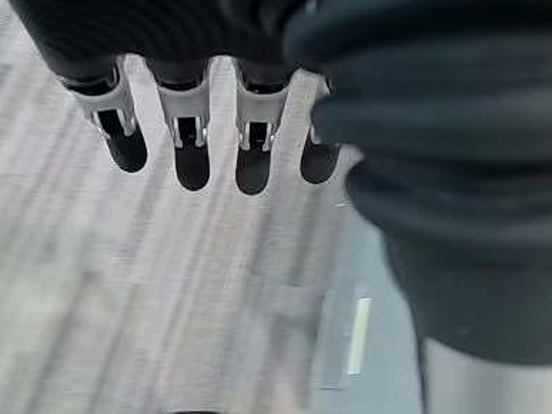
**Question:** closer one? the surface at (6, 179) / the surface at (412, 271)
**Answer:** The surface at (412, 271).

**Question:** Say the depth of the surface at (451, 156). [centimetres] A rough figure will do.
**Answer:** About 6 centimetres.

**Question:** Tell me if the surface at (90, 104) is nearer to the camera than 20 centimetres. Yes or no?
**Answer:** Yes.

